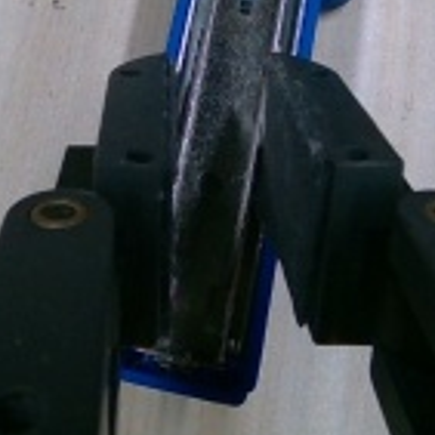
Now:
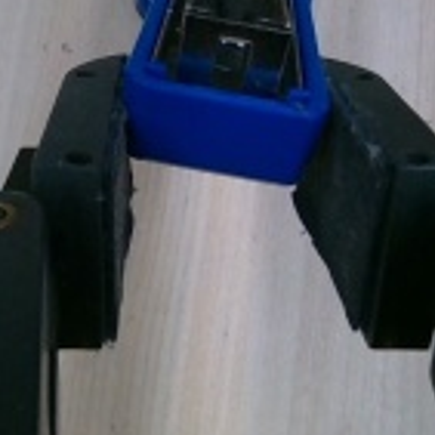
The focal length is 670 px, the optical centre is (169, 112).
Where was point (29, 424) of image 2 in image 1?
on the gripper
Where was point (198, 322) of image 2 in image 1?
hidden
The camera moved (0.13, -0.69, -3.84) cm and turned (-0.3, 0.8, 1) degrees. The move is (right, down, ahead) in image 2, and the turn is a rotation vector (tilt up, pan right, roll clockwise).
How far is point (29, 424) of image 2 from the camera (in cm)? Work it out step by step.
In image 1: it moves with the camera, so can't triangulate
Estimated depth ~ 4.9 cm
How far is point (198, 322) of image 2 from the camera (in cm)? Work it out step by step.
In image 1: hidden, so can't triangulate
Estimated depth ~ 17.2 cm
